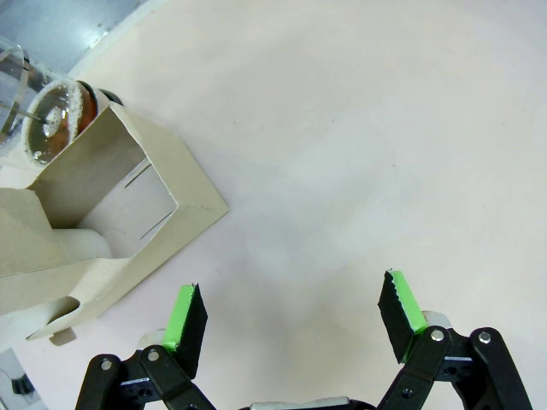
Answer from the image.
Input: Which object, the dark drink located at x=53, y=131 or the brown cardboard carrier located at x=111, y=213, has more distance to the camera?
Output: the brown cardboard carrier
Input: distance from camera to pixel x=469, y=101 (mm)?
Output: 221 mm
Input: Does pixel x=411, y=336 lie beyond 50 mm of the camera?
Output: yes
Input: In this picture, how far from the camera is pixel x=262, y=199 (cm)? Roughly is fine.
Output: 24 cm
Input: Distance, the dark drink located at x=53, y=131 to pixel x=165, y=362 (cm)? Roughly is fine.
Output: 19 cm
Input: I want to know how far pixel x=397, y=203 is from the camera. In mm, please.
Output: 227 mm
